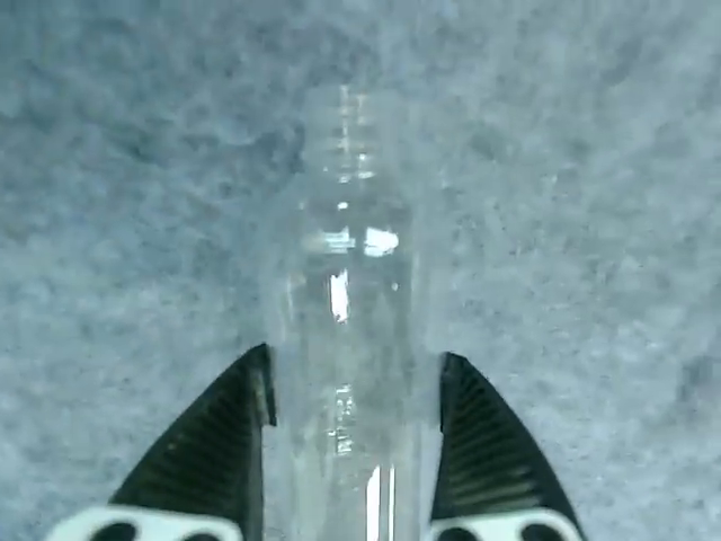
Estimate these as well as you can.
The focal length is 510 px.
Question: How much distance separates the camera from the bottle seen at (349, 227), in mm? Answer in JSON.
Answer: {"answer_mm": 115}

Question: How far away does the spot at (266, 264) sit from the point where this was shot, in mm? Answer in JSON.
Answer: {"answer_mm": 129}

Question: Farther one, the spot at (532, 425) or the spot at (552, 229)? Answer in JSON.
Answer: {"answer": "spot at (532, 425)"}

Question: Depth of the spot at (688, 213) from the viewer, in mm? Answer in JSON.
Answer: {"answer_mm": 121}

